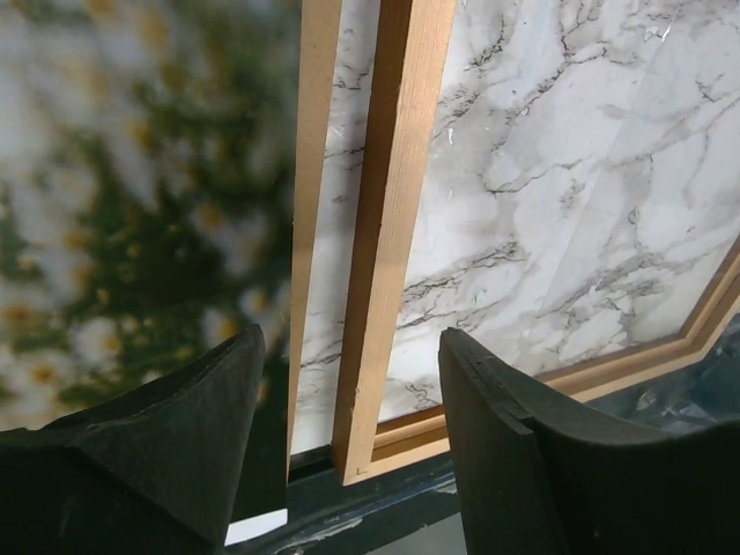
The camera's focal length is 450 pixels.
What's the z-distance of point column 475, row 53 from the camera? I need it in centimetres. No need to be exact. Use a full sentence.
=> Along the camera's viewing axis, point column 475, row 53 is 16 cm out.
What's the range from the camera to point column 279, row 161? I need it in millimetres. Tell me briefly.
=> The depth of point column 279, row 161 is 149 mm.
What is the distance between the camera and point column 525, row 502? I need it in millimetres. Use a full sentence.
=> In camera coordinates, point column 525, row 502 has a depth of 72 mm.
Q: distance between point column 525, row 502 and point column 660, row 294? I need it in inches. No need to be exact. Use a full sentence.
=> In the real scene, point column 525, row 502 and point column 660, row 294 are separated by 13 in, point to point.
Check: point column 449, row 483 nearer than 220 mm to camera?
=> no
